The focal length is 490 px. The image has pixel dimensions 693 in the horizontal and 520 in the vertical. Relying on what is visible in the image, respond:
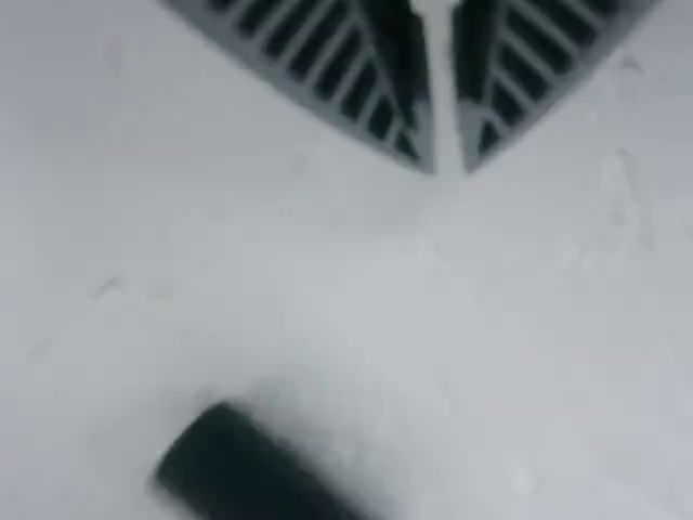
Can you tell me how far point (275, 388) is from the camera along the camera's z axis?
0.155 meters

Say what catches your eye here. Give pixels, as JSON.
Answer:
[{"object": "sleeve", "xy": [240, 466]}]

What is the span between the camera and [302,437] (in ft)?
0.502
